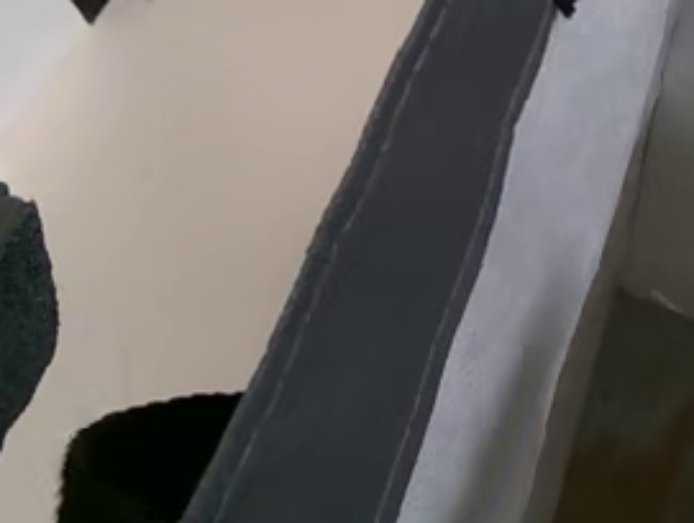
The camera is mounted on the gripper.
how far the surface at x=88, y=39 from the surface at x=203, y=26
Answer in cm. No need to be exact.
7
What's the camera's distance to the surface at x=113, y=175 in cm? No need to be exact.
59
The surface at x=216, y=283 — depth in cm? No need to be exact.
55
Give me the range from the camera to the surface at x=203, y=26. Answer in cm. No need to be exact.
61
distance from camera to the surface at x=88, y=39 in cm? No need to be exact.
63
What's the straight distance from the surface at x=152, y=149 over to the surface at x=3, y=121 in cm? No need to be exact.
9
Depth of the surface at x=3, y=121 from the viewer in cm? No need to be exact.
61
So how far away from us is the surface at x=147, y=85 in this picture in cm? No need to be exact.
61
